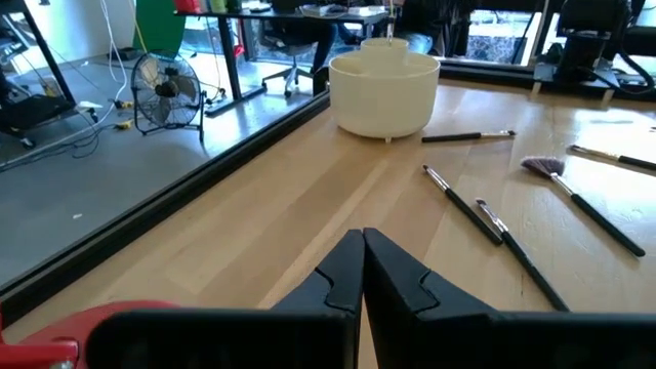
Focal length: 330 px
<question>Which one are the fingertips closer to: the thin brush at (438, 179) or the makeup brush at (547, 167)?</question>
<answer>the thin brush</answer>
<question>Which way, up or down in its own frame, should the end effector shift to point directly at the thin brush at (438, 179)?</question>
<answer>down</answer>
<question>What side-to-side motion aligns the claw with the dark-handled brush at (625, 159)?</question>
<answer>right: 342 mm</answer>
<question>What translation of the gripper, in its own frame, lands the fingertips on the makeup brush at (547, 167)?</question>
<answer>right: 236 mm, then down: 51 mm, then forward: 266 mm</answer>
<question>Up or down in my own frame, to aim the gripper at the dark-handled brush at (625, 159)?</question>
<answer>down</answer>
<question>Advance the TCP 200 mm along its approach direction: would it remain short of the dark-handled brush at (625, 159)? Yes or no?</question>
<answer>yes</answer>
